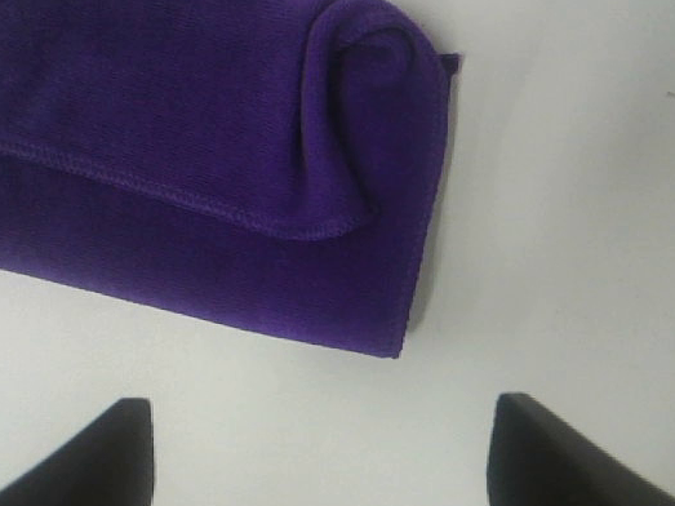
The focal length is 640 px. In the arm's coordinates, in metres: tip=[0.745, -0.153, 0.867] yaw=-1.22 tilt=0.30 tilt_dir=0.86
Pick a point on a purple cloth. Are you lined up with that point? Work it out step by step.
Purple cloth: pixel (220, 155)
Where the gripper would land: (357, 331)
Offset right in the picture ≈ -0.047 m
Offset up in the picture ≈ 0.061 m
Picture right, in the arm's axes = (cos(yaw), sin(yaw)) = (cos(-1.22), sin(-1.22)) = (0.344, -0.939)
Picture up, in the arm's axes = (-sin(yaw), cos(yaw)) = (0.939, 0.344)
Move = offset right × picture right + offset up × picture up = -0.047 × (0.344, -0.939) + 0.061 × (0.939, 0.344) = (0.041, 0.065) m
Target = tip + move = (0.745, -0.153) + (0.041, 0.065) = (0.786, -0.088) m
Distance to move = √(0.041² + 0.065²) = 0.077 m
Lined up (within 0.02 m)? 0.077 ≥ 0.02, so no
